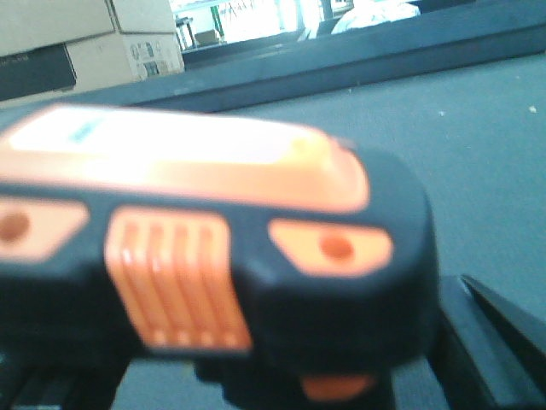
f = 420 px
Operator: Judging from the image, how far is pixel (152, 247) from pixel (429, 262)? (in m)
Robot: 0.041 meters
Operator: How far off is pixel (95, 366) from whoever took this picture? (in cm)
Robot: 7.7 centimeters
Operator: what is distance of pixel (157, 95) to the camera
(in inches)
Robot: 29.4 inches
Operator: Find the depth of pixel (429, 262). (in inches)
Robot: 2.5 inches
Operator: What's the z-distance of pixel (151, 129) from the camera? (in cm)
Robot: 8.2 centimeters
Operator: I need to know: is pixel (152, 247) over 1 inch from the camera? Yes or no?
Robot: yes
